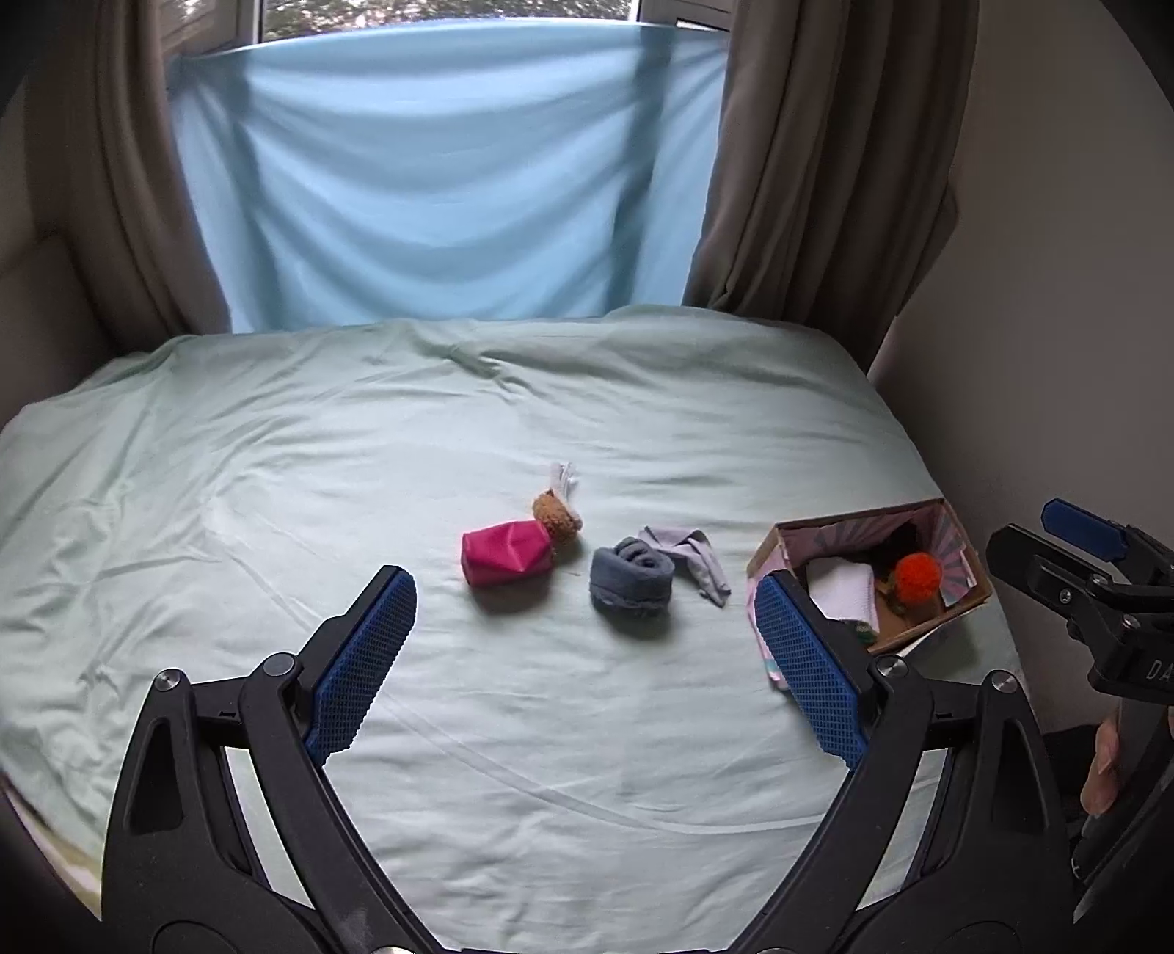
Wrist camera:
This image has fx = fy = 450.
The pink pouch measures 2.5 in across.
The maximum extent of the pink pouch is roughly 3.8 in.
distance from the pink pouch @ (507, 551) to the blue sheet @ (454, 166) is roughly 31.7 in
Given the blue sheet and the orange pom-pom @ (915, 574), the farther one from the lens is the blue sheet.
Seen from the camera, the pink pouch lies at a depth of 18.5 in.
